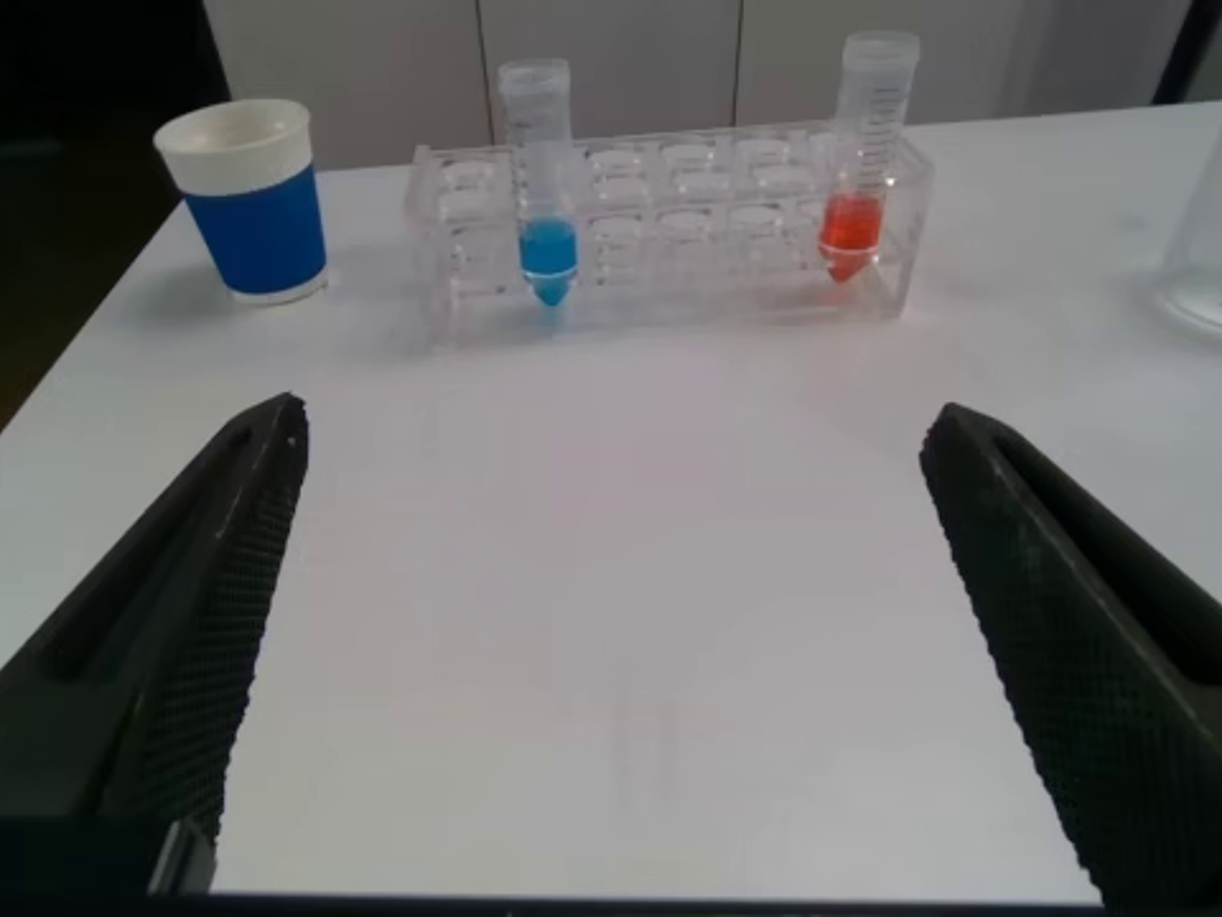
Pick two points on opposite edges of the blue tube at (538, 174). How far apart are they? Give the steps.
Real size ≈ 11.0 cm
Endpoints: (532, 59), (545, 303)
Size in pixels = √((545 - 532)² + (303 - 59)²) = 244 px
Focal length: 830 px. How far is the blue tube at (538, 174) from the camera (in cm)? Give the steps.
Depth = focal length · real size / size in pixels = 830 · 11.0 / 244 = 37.4 cm
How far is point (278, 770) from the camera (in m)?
0.25
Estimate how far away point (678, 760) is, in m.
0.24
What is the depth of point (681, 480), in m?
0.33
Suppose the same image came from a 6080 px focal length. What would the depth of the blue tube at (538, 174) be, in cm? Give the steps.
Depth = focal length · real size / size in pixels = 6080 · 11.0 / 244 = 274.1 cm
